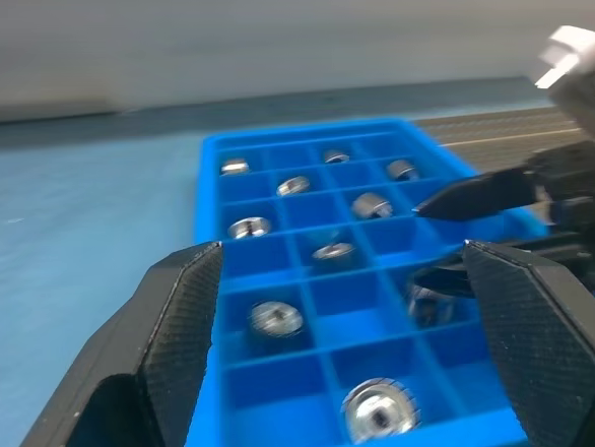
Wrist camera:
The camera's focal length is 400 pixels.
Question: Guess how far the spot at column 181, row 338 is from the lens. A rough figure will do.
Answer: 0.07 meters

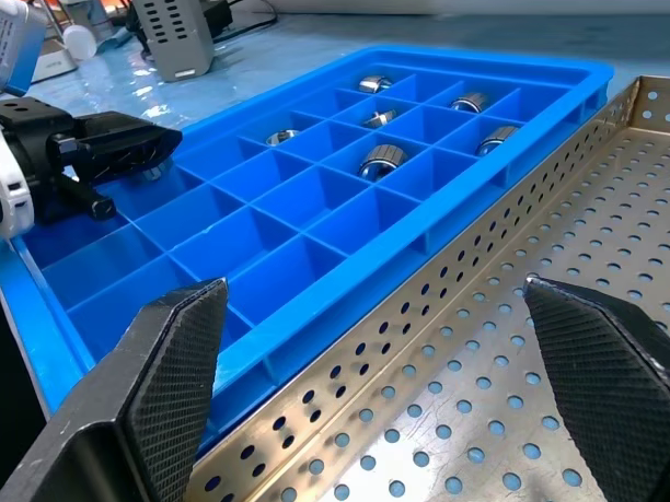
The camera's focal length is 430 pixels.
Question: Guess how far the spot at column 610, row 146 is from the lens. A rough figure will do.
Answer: 0.33 meters

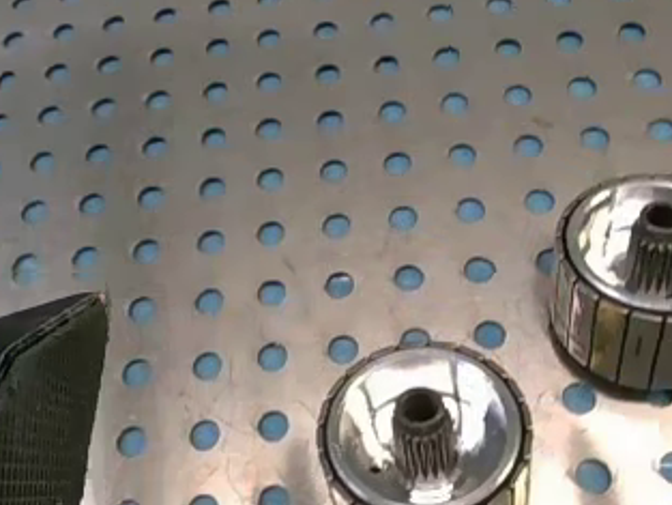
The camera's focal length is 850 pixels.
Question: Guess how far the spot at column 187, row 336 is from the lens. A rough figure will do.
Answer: 0.19 meters

